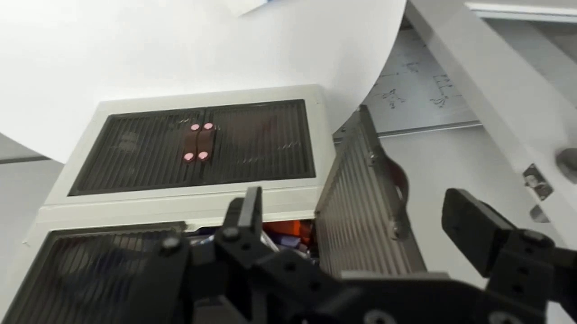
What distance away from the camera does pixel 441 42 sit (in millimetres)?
827

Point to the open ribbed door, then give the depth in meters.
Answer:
[360,202], 0.303 meters

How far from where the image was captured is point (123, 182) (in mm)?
520

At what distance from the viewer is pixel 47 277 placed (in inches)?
18.15

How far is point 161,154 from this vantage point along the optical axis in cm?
56.1

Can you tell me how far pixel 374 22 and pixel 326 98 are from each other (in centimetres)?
17.8

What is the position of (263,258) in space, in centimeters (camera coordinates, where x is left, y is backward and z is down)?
(0.8, -9.6, 2.8)

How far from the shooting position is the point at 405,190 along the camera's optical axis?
259 millimetres

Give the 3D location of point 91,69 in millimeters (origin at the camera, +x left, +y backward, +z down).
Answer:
(380, -636, -181)

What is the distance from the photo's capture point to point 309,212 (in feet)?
1.513

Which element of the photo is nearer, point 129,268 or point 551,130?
point 129,268

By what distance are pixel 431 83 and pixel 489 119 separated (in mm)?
505

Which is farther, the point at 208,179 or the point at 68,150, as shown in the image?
the point at 68,150

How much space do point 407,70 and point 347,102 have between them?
59.3cm

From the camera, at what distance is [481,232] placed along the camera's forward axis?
13.2cm

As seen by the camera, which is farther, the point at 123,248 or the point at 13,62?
the point at 13,62

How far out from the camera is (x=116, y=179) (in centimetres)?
52.6

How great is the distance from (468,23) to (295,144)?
703mm
